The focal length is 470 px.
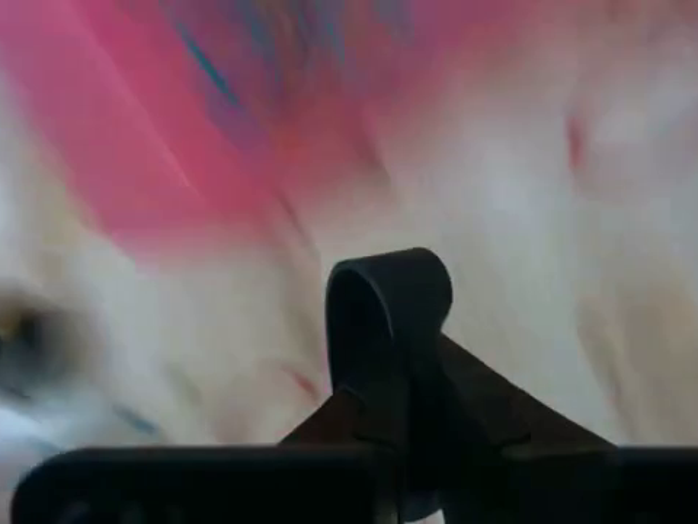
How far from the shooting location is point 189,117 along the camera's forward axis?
0.226m

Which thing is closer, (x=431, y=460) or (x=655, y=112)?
(x=431, y=460)

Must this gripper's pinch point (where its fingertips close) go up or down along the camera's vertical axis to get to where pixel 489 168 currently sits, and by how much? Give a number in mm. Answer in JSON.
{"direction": "up", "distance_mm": 59}

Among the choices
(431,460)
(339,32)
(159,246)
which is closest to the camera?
(431,460)

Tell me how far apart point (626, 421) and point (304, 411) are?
0.436ft

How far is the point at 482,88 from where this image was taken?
0.635 feet

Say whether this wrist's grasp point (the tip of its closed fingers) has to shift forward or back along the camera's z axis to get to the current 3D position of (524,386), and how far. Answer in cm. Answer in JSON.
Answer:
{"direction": "forward", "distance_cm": 8.0}

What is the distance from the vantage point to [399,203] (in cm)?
20.1

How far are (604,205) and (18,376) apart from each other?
29.0 cm

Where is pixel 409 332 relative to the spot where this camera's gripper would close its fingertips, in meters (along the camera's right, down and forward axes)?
(-0.002, -0.005, -0.007)

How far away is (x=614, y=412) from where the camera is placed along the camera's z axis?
180 mm

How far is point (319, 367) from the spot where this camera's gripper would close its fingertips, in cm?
10.8

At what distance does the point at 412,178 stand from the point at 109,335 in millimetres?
164

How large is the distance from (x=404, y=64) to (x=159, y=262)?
0.476 ft

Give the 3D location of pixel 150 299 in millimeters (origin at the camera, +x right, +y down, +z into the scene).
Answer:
(-95, 18, 230)

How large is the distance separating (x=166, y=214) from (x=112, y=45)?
89 mm

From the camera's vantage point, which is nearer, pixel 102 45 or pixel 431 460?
pixel 431 460

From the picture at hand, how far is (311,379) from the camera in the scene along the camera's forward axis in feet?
0.689

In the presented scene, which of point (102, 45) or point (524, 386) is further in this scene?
point (102, 45)

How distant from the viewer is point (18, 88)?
0.250m

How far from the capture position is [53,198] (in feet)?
0.800

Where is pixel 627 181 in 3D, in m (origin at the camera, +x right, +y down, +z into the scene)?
(0.110, -0.032, 0.179)

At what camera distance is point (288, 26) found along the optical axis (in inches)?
8.35

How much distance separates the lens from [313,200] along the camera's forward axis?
0.211m

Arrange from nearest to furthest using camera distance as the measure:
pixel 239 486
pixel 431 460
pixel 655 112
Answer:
pixel 239 486
pixel 431 460
pixel 655 112

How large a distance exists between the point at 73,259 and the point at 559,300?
0.229 metres

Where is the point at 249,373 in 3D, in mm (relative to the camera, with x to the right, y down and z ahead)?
(-45, 51, 217)
